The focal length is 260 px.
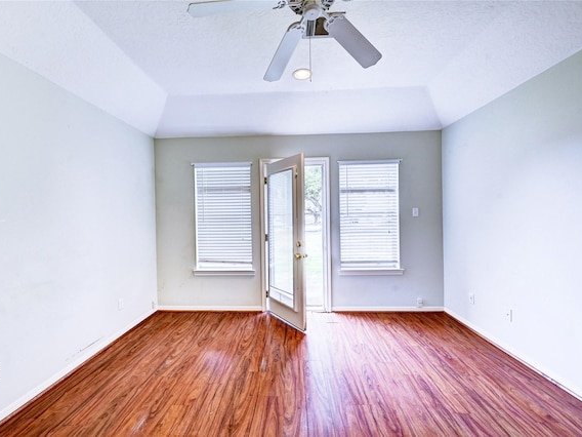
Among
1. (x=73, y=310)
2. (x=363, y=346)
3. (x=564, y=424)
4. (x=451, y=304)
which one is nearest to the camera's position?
(x=564, y=424)

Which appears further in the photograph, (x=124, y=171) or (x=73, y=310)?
(x=124, y=171)

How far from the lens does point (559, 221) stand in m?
2.03

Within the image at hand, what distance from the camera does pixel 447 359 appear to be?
2.37 m

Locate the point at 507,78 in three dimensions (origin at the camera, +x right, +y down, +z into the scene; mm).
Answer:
(1863, -1208, 2329)

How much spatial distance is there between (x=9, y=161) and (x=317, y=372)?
272 cm

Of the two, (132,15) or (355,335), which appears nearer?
(132,15)

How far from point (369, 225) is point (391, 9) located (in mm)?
2276

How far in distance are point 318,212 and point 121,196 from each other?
8.08ft

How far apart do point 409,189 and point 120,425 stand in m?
3.61

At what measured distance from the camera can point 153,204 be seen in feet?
11.2

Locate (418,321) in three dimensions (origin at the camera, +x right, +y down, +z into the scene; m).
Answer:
(1.50, 1.22, 3.15)

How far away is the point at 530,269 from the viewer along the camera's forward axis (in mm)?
2269

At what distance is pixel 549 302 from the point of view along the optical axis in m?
2.10

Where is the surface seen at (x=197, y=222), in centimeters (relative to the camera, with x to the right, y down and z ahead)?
(-129, 5, 348)

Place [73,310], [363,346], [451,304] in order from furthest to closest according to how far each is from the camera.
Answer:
1. [451,304]
2. [363,346]
3. [73,310]

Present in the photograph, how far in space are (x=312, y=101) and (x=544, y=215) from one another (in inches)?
93.0

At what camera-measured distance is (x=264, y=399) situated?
5.97ft

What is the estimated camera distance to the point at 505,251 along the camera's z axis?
8.27 feet

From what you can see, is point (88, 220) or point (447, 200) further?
point (447, 200)

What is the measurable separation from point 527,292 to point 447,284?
3.64 feet

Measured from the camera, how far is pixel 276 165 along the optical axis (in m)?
3.21

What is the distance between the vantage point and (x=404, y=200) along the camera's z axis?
3446 mm
